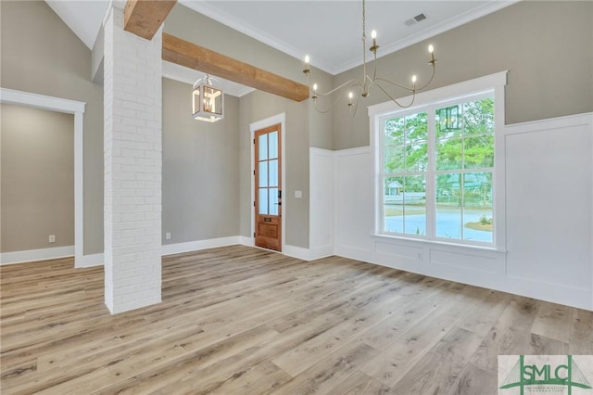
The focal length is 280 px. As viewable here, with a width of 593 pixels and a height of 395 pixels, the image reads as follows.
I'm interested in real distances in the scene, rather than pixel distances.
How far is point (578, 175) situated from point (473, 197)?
985 mm

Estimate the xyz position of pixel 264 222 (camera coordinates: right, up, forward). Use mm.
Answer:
(-671, -535, 5805)

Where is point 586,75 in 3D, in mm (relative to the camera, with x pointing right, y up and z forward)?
(2931, 1233, 2801)

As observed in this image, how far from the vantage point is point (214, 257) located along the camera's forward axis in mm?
5039

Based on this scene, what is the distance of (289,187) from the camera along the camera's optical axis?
5.26m

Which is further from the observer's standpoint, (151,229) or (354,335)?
(151,229)

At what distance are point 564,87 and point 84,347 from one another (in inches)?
199

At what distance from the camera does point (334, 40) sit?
4219mm

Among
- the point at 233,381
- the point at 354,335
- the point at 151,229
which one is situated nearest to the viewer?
the point at 233,381

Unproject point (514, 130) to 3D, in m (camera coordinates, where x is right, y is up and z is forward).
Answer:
(2.53, 0.78, 3.20)

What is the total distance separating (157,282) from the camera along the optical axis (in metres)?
2.96

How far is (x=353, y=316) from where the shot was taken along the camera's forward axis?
2650 mm

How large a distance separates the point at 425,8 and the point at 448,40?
22.9 inches

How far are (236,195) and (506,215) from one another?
498 centimetres

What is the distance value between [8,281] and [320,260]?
437 centimetres

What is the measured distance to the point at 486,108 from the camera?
3.49m

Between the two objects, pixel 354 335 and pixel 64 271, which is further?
pixel 64 271

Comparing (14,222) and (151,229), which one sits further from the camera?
(14,222)

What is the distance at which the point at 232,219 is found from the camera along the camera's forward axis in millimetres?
6273

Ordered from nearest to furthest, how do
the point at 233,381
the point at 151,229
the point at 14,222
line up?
the point at 233,381 < the point at 151,229 < the point at 14,222

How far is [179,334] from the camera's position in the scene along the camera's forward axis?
230 cm

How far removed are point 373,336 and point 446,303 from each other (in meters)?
1.17

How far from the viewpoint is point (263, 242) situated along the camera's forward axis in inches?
229
